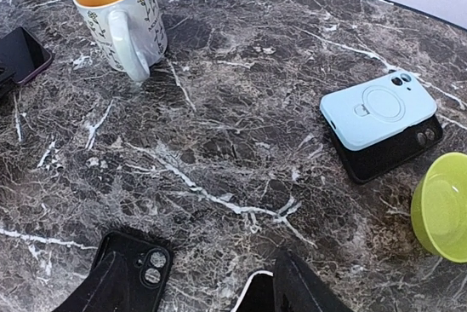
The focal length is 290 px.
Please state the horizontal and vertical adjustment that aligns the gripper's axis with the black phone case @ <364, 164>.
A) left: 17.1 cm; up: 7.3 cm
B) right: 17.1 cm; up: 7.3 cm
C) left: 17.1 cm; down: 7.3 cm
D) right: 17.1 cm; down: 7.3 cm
D
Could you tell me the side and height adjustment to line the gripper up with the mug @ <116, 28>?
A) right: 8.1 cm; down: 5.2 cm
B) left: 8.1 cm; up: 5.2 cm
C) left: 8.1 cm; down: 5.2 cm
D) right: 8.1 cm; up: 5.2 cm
B
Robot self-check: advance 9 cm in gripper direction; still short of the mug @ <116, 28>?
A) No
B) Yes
B
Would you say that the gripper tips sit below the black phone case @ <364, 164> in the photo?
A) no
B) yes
B
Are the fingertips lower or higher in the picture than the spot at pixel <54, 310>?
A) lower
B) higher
B
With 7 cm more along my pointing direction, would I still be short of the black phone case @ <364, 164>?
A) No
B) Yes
B
